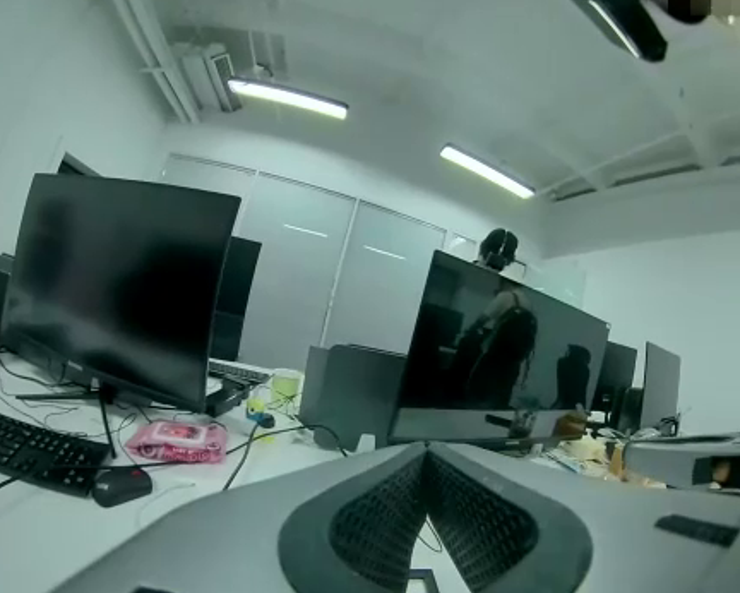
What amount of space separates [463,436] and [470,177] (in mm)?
3727

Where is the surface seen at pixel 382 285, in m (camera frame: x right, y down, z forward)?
(0.151, -0.136, 3.114)

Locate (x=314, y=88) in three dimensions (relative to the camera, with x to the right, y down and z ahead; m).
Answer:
(-0.782, -2.598, 2.828)

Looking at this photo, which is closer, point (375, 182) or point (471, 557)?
point (471, 557)

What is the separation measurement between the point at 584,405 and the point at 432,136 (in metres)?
3.77

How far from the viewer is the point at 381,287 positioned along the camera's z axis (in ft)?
10.20

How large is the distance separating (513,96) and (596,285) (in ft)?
7.95

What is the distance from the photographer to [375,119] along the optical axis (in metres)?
3.16

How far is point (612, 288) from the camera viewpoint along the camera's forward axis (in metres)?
2.22

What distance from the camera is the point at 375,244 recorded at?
122.98 inches

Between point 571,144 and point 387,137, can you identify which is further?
point 387,137

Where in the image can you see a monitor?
[124,288]

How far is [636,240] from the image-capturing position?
2023mm

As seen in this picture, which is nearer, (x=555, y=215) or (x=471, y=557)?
(x=471, y=557)

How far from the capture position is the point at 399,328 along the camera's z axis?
3124 mm

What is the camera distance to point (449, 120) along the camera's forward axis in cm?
283.5

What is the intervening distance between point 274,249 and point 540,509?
3.17 m

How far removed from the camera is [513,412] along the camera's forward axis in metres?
0.48

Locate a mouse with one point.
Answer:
(120, 484)
